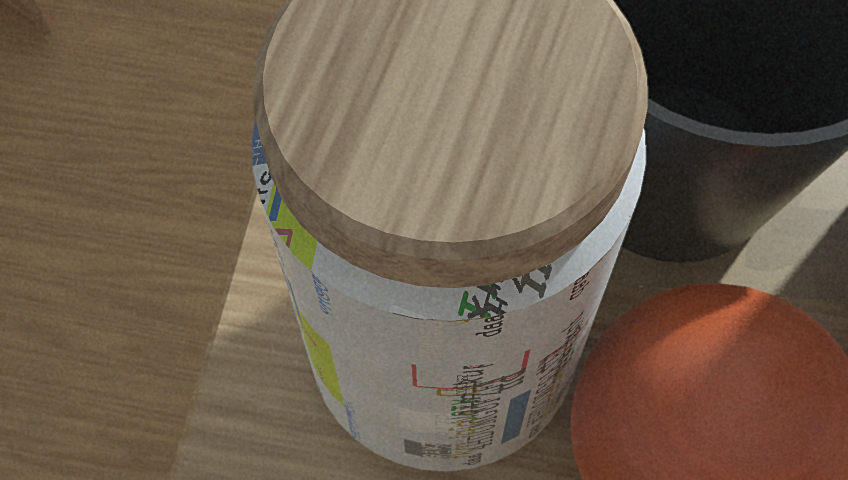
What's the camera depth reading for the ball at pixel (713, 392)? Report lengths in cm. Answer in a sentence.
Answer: Measured from the camera, the ball at pixel (713, 392) is 22.0 cm away.
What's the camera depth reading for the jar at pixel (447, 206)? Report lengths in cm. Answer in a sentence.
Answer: Measured from the camera, the jar at pixel (447, 206) is 16.7 cm away.
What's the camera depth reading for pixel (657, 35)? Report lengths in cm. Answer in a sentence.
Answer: Measured from the camera, pixel (657, 35) is 30.8 cm away.
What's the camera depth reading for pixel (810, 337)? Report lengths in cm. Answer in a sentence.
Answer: Measured from the camera, pixel (810, 337) is 23.1 cm away.
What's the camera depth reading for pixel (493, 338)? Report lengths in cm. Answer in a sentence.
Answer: Measured from the camera, pixel (493, 338) is 19.0 cm away.
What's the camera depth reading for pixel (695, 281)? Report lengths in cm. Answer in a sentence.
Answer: Measured from the camera, pixel (695, 281) is 30.3 cm away.
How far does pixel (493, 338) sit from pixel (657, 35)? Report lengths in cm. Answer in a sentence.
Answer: Pixel (657, 35) and pixel (493, 338) are 15.0 cm apart.
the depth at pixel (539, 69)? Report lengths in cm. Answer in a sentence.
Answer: The camera is separated from pixel (539, 69) by 17.8 cm.
